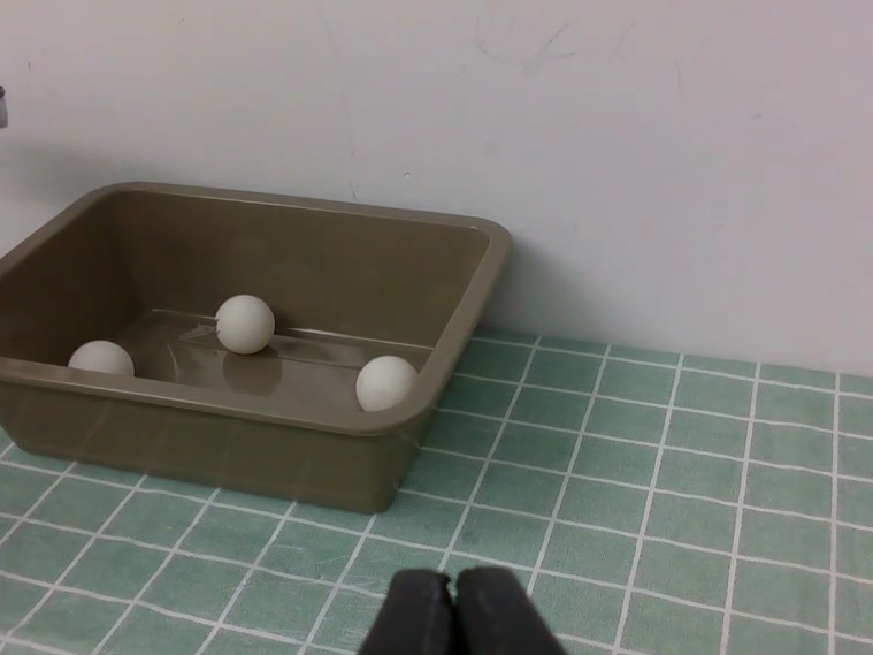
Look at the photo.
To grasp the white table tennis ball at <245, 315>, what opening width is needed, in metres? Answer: Best guess: 0.039m.
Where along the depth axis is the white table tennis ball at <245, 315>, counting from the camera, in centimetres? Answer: It's about 70.7cm away.
